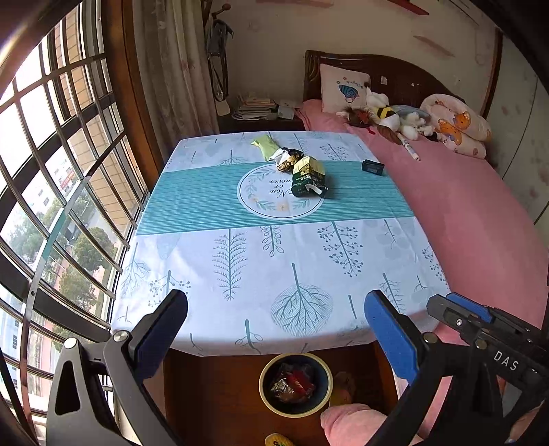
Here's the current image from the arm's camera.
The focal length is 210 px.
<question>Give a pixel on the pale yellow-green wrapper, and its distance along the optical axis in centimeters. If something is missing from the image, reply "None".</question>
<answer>column 265, row 145, 59.0 cm</answer>
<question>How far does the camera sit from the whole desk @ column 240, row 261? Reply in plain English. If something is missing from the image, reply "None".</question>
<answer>I'd estimate 36.9 cm.</answer>
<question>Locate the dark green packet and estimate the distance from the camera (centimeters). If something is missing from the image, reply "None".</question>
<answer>column 308, row 177, 44.2 cm</answer>
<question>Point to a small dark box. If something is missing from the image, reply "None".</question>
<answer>column 372, row 167</answer>
